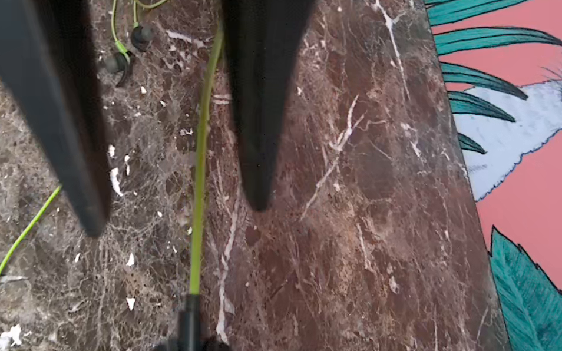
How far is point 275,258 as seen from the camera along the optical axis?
372 millimetres

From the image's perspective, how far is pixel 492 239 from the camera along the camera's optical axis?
0.603m

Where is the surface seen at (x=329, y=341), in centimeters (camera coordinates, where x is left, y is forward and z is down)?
(-3.8, 39.1, 13.8)

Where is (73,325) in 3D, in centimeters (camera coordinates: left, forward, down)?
(14.3, 25.7, 9.7)

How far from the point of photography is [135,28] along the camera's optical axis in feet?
1.023

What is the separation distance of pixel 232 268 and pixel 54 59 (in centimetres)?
29.7

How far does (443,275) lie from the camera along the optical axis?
1.665 feet

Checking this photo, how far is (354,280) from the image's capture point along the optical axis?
0.425 metres

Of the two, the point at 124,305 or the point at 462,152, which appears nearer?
the point at 124,305

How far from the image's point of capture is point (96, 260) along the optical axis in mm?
273

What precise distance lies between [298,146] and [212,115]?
0.099 metres

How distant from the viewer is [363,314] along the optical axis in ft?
1.389

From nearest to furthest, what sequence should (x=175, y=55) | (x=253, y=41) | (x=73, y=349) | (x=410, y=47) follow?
(x=253, y=41) < (x=73, y=349) < (x=175, y=55) < (x=410, y=47)

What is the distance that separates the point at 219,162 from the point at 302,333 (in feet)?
0.514

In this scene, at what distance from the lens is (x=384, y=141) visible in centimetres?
49.7

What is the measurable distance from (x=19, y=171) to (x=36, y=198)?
0.071 feet

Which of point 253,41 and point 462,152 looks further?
point 462,152

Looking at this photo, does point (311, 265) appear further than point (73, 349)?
Yes

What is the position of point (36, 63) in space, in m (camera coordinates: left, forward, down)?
(0.040, 0.057, -0.017)

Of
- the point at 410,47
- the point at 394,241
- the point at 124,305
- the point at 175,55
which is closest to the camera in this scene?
the point at 124,305

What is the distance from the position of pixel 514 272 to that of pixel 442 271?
13.3 centimetres

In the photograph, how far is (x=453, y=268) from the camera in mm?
521

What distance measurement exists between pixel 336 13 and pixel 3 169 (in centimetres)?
40.4
